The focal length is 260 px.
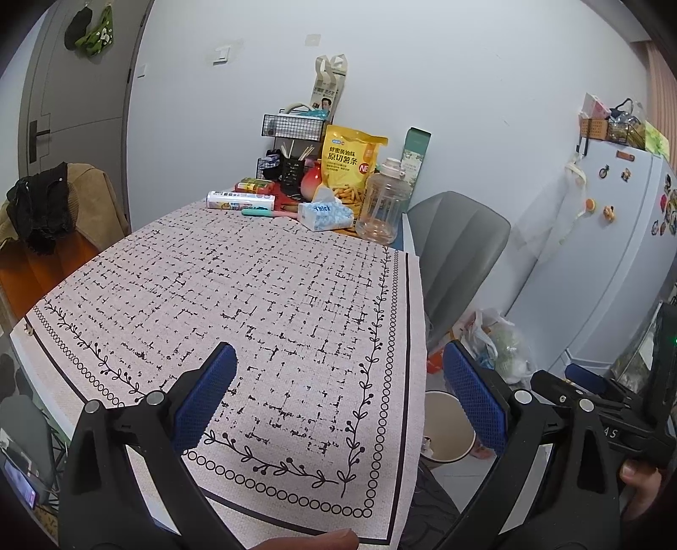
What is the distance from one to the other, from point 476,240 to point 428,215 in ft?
0.83

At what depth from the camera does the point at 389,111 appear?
92.1 cm

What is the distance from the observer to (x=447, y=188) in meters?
1.02

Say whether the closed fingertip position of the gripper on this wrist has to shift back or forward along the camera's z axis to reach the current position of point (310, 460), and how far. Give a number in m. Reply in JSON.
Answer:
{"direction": "forward", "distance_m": 0.087}

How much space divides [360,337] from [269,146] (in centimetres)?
105.0

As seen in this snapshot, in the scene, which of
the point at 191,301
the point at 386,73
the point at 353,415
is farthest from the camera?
the point at 386,73

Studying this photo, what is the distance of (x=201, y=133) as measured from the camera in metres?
1.12

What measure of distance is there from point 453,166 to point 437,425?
101.4cm

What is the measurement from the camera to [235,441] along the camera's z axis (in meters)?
0.21

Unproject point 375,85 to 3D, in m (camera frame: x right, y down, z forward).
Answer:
(0.155, -0.771, 0.876)

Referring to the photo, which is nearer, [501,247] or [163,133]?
[501,247]

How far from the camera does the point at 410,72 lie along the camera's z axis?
2.666 feet

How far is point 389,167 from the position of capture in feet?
2.04

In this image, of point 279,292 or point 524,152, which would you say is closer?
point 279,292

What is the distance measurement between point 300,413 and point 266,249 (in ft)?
1.24

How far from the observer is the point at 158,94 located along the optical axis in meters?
1.02

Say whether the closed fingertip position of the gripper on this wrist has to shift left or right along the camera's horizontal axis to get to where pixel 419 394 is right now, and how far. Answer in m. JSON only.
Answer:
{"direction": "right", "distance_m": 0.114}

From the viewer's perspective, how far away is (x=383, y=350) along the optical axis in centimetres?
37.9

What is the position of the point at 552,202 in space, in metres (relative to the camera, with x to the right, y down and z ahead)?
(0.989, -0.314, 0.866)

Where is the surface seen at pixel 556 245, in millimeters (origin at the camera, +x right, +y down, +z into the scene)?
(903, -105, 793)

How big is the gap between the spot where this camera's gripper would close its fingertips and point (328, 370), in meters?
0.22

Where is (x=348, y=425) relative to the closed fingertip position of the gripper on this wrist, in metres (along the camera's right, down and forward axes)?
(0.013, 0.144, 0.133)

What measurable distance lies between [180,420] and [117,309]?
15.32 inches

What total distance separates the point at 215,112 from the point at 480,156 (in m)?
1.29

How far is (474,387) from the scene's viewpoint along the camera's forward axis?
83mm

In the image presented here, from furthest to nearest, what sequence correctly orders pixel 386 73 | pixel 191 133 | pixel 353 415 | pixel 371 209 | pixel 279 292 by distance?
pixel 191 133 > pixel 386 73 > pixel 371 209 > pixel 279 292 > pixel 353 415

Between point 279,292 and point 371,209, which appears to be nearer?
point 279,292
